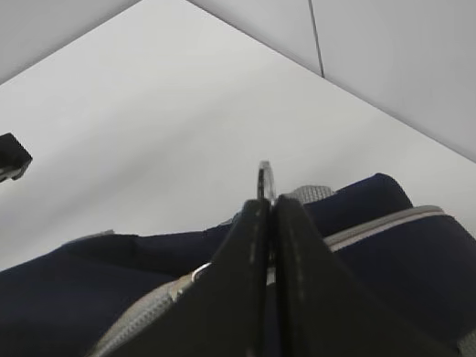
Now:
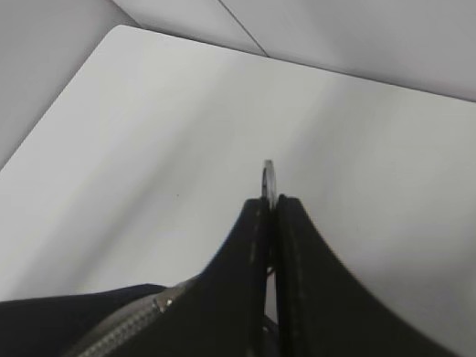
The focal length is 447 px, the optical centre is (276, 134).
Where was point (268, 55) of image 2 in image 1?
[323, 75]
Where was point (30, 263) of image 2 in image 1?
[39, 176]
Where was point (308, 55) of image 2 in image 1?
[362, 89]
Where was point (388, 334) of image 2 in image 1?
on the gripper
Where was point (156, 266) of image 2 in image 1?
[188, 213]
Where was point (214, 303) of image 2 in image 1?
on the gripper
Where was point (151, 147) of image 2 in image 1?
[191, 112]
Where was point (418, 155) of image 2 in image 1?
[440, 193]
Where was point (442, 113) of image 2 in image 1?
[464, 169]
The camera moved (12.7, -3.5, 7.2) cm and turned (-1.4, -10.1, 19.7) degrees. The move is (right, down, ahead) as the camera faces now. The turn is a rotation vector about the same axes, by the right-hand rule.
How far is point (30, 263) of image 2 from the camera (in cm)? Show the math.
Same point in image 1: (39, 176)
Lens distortion: small
Without the rotation = (39, 176) rotated by (1.4, 10.1, -19.7) degrees = (155, 222)
Disparity in x = 155 − 30 = 125 px
Pixels from centre = 155 − 276 = -121 px
Depth = (focal length × move right − pixels from centre × move ahead) ÷ disparity = (447 × 12.7 − (-121) × 7.2) ÷ 125 = (5676.9 − (-871.2)) ÷ 125 = 6548.1 ÷ 125 = 52.4 cm
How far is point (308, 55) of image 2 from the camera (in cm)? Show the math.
Same point in image 1: (362, 89)
Lens distortion: small
Without the rotation = (362, 89) rotated by (1.4, 10.1, -19.7) degrees = (423, 34)
Disparity in x = 423 − 308 = 115 px
Pixels from centre = 423 − 276 = 147 px
Depth = (focal length × move right − pixels from centre × move ahead) ÷ disparity = (447 × 12.7 − 147 × 7.2) ÷ 115 = (5676.9 − 1058.4) ÷ 115 = 4618.5 ÷ 115 = 40.2 cm
